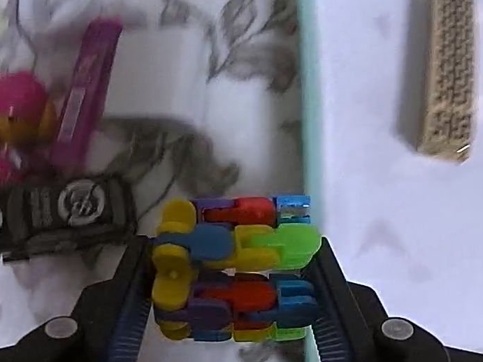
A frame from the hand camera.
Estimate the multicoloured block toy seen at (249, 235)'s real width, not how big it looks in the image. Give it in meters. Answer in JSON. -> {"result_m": 0.035}
